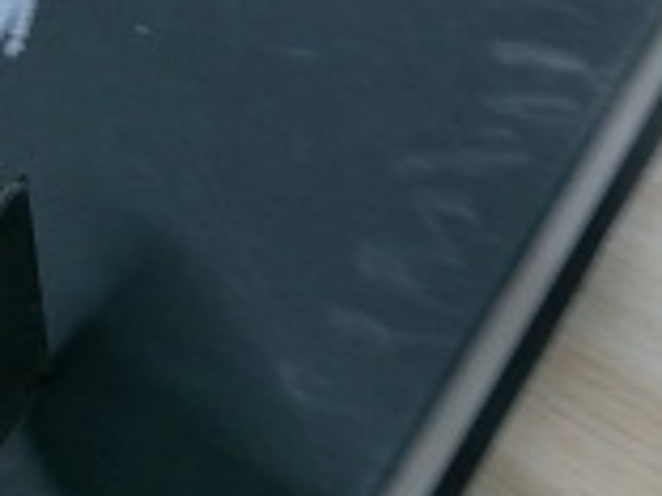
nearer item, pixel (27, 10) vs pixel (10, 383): pixel (10, 383)
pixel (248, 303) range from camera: 9.5 cm
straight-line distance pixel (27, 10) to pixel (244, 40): 3.0 cm
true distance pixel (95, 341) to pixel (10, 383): 1.1 cm
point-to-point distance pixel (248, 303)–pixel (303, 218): 1.0 cm
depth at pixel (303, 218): 9.5 cm
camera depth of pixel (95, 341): 9.7 cm
